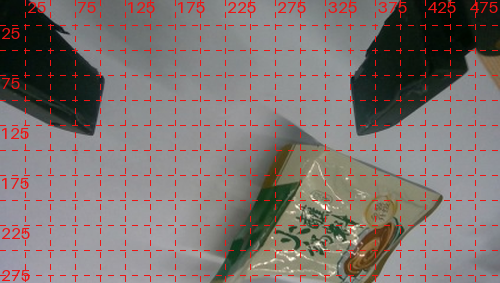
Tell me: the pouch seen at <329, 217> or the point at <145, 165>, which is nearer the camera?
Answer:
The point at <145, 165>
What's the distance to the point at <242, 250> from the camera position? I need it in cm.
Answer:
15.5 centimeters
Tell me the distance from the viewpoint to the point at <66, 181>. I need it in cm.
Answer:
15.1 centimeters
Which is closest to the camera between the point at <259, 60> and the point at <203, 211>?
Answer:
The point at <259, 60>
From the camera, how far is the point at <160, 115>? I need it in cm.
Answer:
14.0 centimeters
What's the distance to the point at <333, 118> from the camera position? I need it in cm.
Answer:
15.8 centimeters
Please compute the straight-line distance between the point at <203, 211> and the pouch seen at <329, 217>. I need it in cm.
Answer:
9.3 centimeters
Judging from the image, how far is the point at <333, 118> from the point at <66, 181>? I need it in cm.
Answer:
16.5 centimeters
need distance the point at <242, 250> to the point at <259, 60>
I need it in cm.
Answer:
11.1 centimeters
